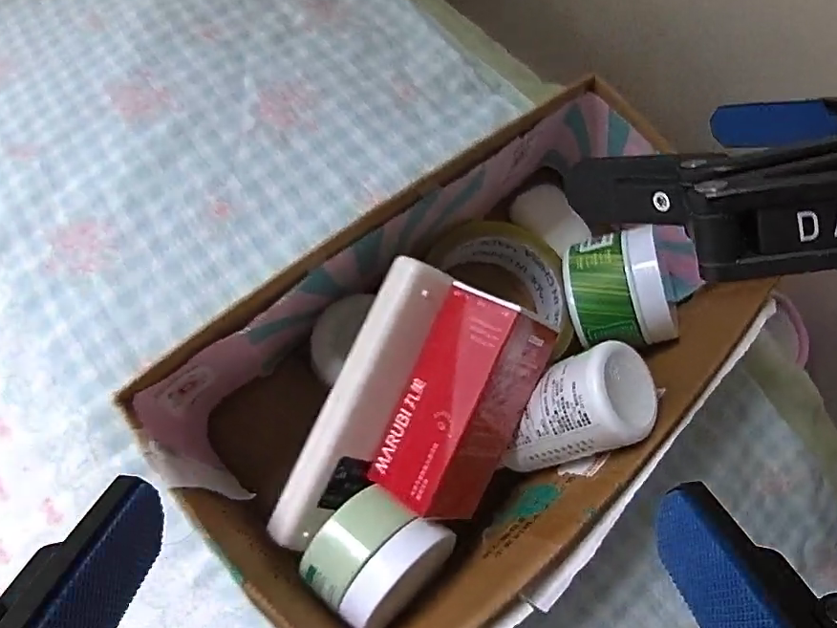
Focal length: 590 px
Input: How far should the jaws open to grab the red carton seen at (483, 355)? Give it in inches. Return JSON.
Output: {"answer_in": 2.2}
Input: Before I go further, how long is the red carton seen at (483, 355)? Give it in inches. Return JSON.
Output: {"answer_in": 4.1}
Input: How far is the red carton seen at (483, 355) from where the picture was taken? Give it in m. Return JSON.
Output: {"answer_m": 0.259}
